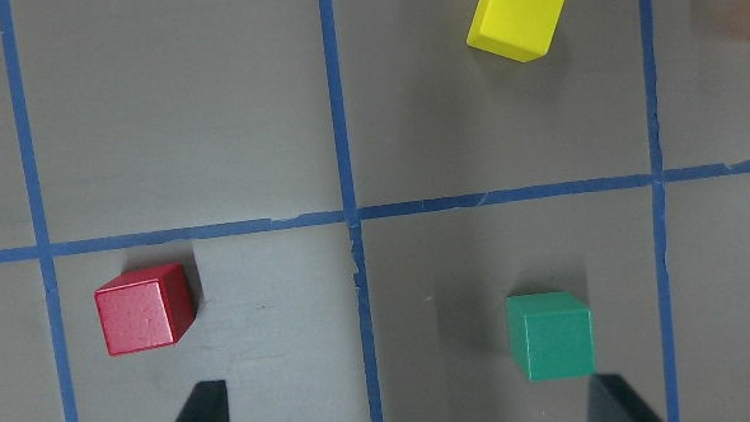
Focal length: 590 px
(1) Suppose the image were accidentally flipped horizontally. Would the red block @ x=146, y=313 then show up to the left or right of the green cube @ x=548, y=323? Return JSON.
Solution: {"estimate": "right"}
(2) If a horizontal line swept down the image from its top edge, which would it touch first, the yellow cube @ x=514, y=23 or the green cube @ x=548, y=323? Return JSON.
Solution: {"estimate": "the yellow cube"}
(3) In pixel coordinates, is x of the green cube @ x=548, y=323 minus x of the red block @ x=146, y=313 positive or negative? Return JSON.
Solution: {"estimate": "positive"}
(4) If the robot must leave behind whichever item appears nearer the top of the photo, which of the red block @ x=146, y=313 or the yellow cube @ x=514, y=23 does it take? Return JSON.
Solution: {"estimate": "the red block"}
